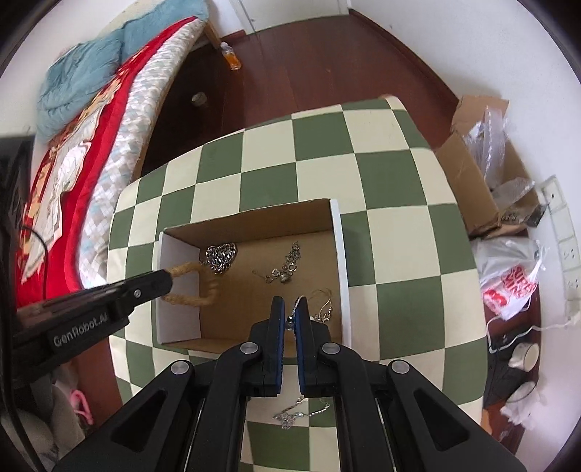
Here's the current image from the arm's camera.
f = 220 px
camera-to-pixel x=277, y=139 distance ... 0.277 m.
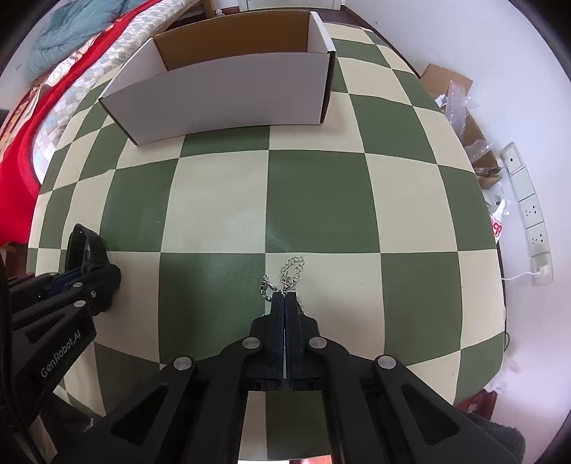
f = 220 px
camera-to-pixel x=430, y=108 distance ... 0.168 m.
